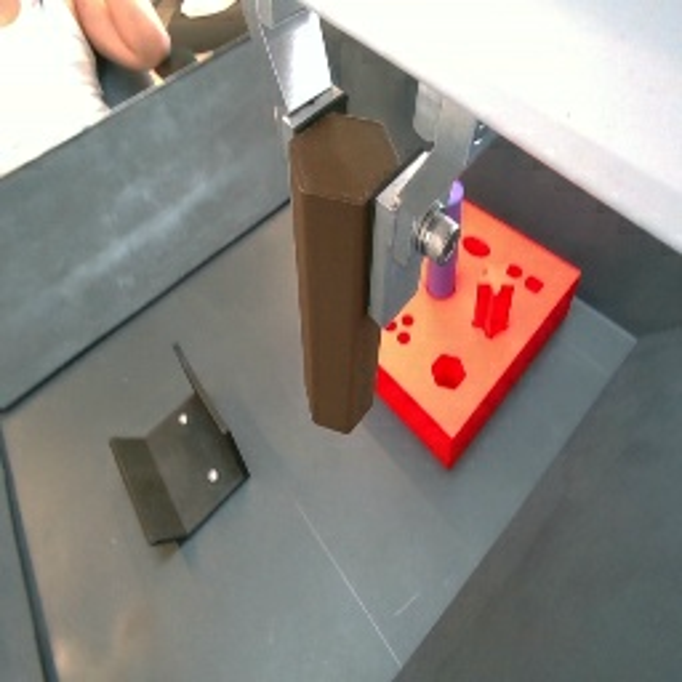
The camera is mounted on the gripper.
Hey, which is nearer the camera, the spot at 382,265 or the red board at 499,355? Answer in a sentence. -> The closer one is the spot at 382,265.
distance camera the spot at 81,73
Tell me briefly. -> 40.9 inches from the camera.
Please estimate how far the red board at 499,355 lies from the spot at 355,294. Tell me briefly. -> About 13.5 inches apart.
2.2 inches — is the spot at 321,179 closer than that to the camera? -> No
For the spot at 395,598 and the spot at 355,294, how much farther from the camera is the first? Tell me briefly. -> 9.7 inches more distance.
How far from the camera would you say the spot at 94,203 is? Answer in a sentence. -> The camera is 23.5 inches from the spot at 94,203.
Please tell me the depth of the spot at 30,299 as seen from the camera. Answer in a sentence. -> I'd estimate 22.2 inches.
